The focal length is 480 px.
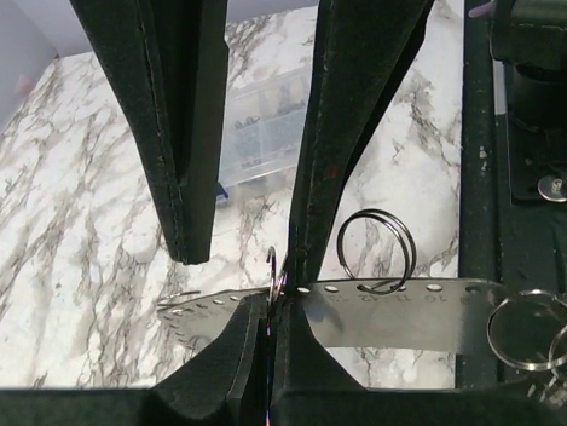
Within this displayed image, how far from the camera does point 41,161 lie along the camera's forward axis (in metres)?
0.691

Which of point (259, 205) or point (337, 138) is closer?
point (337, 138)

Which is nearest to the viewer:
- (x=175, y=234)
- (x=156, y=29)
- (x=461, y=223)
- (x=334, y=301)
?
(x=156, y=29)

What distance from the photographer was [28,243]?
23.04 inches

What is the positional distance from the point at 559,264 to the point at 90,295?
0.441 meters

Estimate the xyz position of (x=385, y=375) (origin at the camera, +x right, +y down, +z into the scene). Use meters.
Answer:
(0.076, 0.122, 0.345)

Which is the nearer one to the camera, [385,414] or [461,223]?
[385,414]

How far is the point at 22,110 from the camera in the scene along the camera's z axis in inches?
31.83

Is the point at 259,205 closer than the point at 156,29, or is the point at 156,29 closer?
the point at 156,29

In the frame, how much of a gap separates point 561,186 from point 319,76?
36.7 centimetres

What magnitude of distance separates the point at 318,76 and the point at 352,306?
7.4 centimetres

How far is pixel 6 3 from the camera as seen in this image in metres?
0.823

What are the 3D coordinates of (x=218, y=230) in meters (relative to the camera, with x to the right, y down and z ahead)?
(-0.067, 0.019, 0.492)

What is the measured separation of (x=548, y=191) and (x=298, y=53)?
1.221 feet

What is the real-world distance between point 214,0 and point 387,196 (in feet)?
1.127

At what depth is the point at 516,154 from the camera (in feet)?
1.374

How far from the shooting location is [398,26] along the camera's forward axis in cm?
8.3

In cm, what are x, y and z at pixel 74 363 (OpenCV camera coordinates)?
(-20.1, 14.5, 44.9)

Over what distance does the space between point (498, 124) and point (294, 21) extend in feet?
1.161

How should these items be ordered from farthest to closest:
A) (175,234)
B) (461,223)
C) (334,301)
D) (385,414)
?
(461,223)
(334,301)
(175,234)
(385,414)

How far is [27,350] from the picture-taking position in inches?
18.86

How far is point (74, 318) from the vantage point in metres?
0.484

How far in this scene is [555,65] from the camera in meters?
0.341
